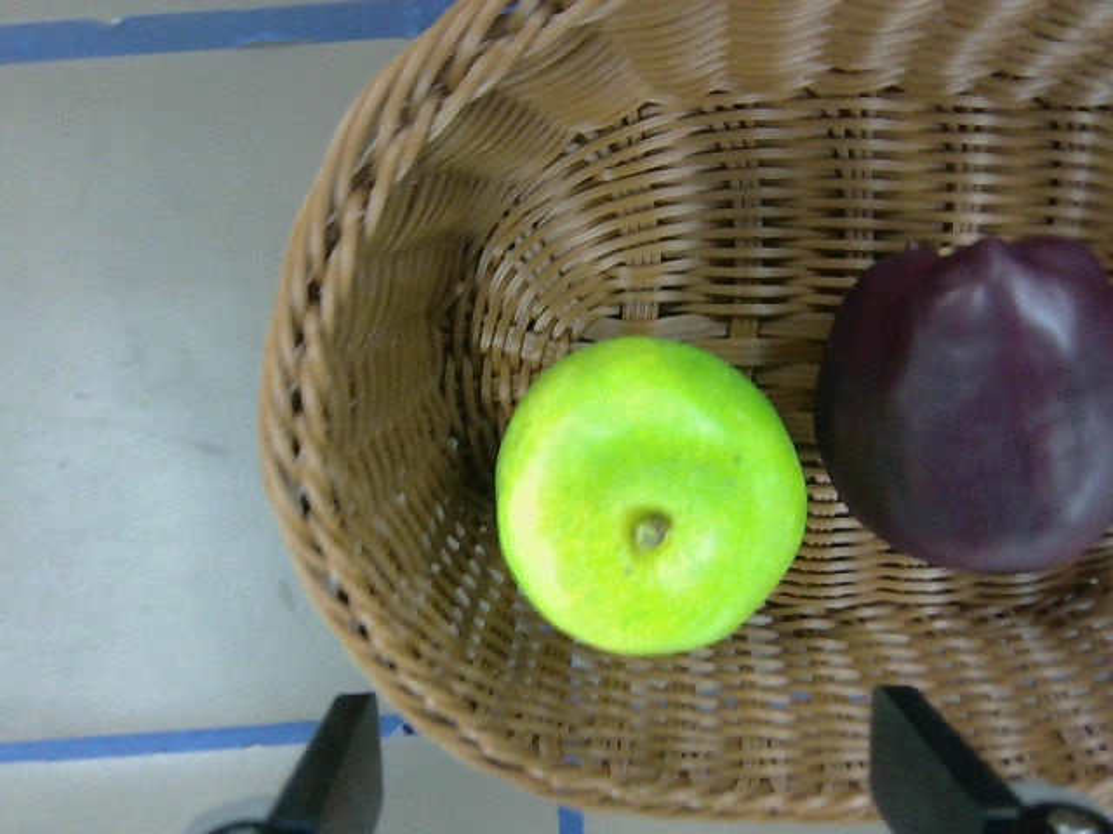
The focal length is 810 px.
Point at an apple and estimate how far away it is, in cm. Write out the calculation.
Pixel: (651, 494)
Opposite edges: (651, 339), (651, 654)
Size in the image = 654 - 339 = 315 px
Physical size: about 7.9 cm
Depth = focal length * physical size / size in the image = 810 * 7.9 / 315 = 20.3 cm
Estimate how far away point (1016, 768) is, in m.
0.249
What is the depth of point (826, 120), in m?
0.231
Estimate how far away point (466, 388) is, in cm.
25.0
